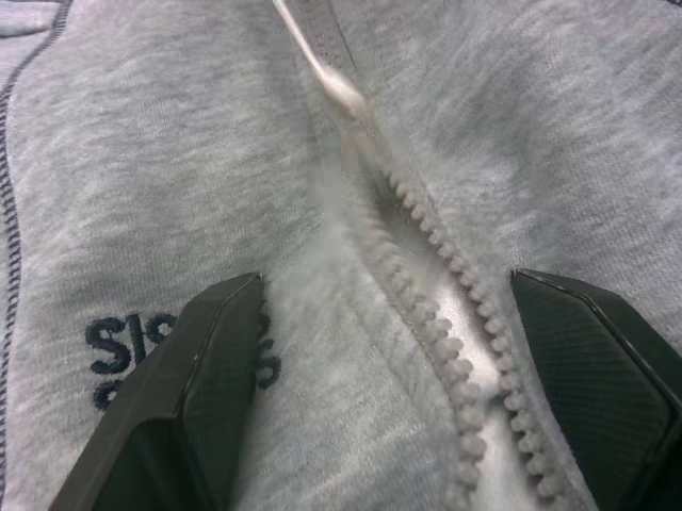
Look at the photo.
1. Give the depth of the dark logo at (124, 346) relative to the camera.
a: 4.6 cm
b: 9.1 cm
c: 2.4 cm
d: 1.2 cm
b
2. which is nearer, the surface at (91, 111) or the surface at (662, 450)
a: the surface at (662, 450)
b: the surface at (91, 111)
a
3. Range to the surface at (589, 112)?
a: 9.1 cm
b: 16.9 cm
a
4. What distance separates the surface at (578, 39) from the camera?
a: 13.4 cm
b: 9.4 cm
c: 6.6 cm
b
